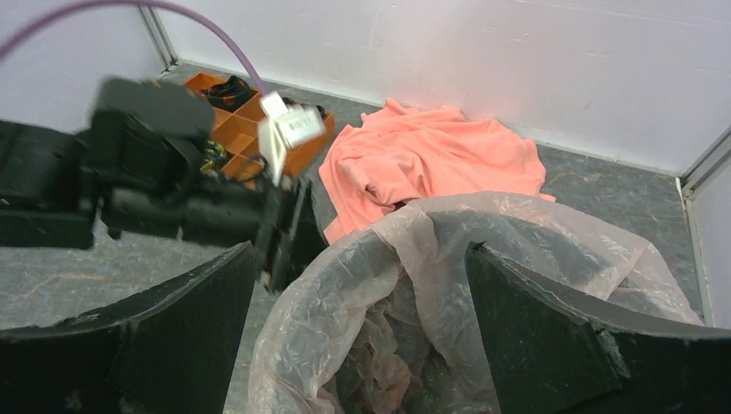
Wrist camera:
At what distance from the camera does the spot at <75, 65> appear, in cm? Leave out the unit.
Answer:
77.7
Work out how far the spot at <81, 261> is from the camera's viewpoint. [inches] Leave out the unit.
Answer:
22.6
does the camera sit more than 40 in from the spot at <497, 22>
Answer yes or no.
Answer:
No.
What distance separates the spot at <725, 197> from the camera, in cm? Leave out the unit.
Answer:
58.1
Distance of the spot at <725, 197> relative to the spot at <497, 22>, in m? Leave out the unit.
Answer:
0.453
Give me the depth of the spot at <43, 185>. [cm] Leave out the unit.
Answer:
23.9
